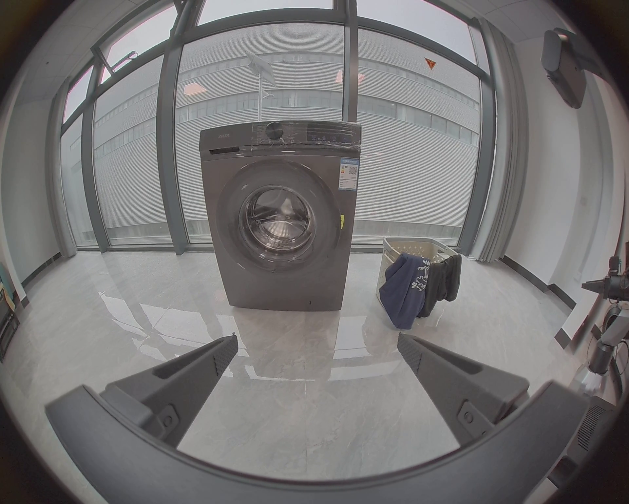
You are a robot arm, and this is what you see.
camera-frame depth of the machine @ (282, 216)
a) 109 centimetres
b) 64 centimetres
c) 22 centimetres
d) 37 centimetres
b)
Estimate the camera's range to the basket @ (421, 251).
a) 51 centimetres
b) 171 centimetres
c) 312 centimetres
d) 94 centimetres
d)
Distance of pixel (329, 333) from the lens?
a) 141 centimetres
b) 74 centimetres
b)
